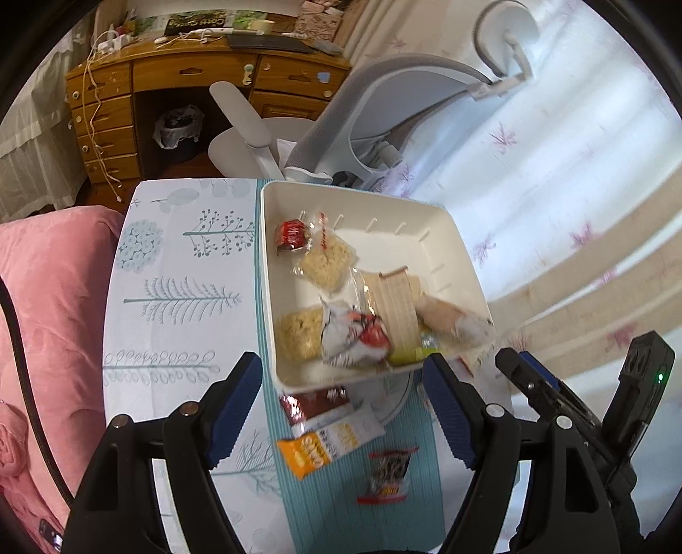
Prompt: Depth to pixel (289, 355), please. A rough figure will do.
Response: 282 millimeters

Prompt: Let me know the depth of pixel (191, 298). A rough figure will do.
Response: 287 millimeters

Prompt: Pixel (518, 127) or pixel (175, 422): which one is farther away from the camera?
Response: pixel (518, 127)

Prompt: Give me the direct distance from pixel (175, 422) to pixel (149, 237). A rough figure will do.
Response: 332 millimeters

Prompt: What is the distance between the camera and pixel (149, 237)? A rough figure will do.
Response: 292 millimeters

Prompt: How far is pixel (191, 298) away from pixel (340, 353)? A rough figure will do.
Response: 194 millimeters

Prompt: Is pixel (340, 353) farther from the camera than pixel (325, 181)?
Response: nope

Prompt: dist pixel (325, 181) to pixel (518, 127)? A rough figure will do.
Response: 424 millimeters

